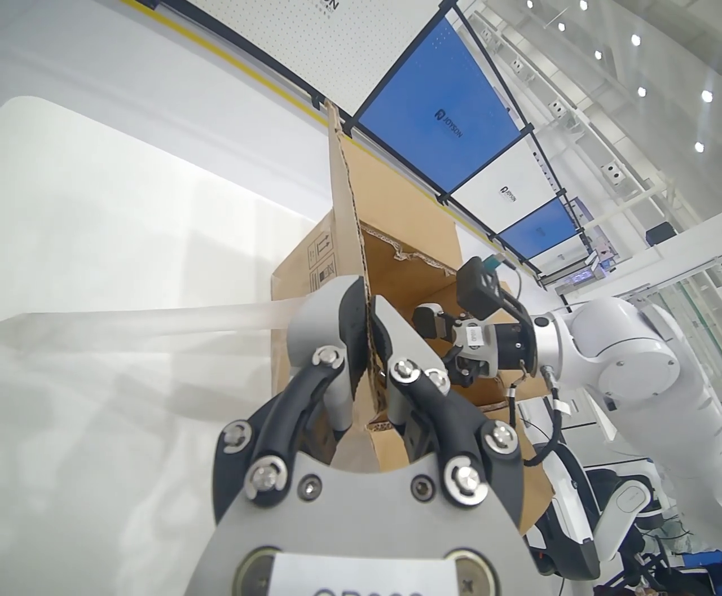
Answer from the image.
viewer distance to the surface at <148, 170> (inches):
13.6
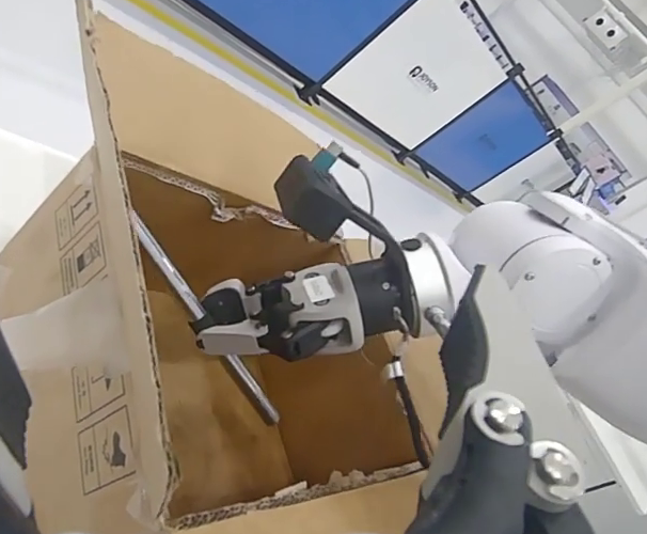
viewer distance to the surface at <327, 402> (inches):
20.3
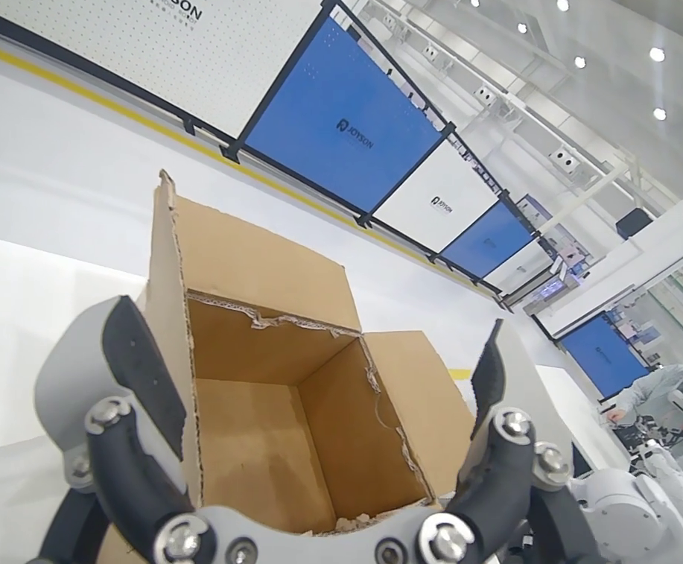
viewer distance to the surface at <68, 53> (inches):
67.1
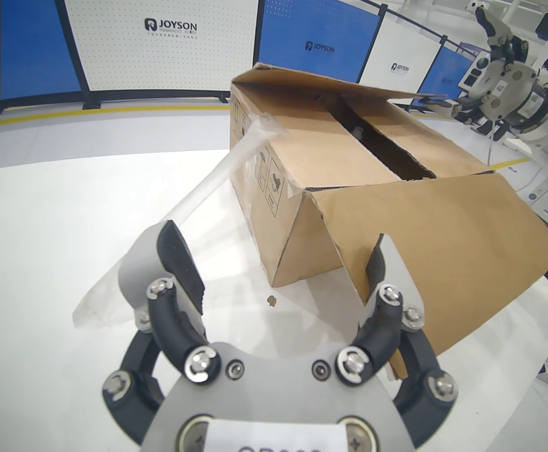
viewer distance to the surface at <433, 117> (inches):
139.0
